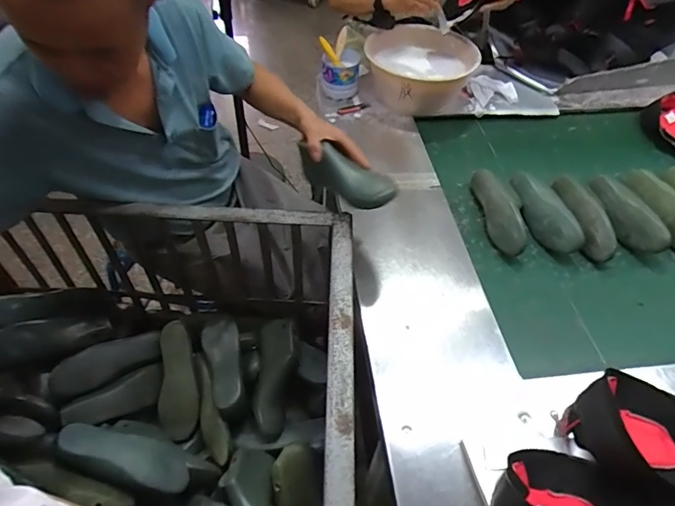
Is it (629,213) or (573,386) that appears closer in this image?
(573,386)

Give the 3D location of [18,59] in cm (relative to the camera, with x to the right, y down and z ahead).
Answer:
(-45.6, -27.7, 66.0)

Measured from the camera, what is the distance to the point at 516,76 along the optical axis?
142.5cm

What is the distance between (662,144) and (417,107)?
2.181 ft

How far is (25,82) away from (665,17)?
166.6 cm

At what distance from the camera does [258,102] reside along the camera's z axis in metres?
1.045

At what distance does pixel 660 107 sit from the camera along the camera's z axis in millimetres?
1273

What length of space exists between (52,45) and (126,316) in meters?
0.656

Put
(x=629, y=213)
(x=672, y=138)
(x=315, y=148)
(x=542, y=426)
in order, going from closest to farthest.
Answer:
(x=542, y=426) → (x=315, y=148) → (x=629, y=213) → (x=672, y=138)

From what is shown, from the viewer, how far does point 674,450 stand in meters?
0.662

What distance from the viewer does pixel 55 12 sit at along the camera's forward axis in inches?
20.62

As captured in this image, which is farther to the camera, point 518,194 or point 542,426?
point 518,194

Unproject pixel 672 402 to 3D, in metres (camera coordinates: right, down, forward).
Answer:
(0.520, 0.233, 0.717)

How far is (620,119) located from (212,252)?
46.87 inches

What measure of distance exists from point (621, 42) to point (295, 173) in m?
1.396

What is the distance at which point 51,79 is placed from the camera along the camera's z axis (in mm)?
676

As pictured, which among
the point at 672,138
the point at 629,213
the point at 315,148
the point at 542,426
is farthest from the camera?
the point at 672,138

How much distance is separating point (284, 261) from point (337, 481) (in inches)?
23.15

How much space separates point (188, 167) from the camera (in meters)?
0.923

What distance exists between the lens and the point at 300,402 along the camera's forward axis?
104.5 centimetres

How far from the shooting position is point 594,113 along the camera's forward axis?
1.351 m

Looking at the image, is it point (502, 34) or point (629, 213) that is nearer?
point (629, 213)

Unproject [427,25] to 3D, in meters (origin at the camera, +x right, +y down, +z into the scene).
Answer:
(0.245, -0.615, 1.249)
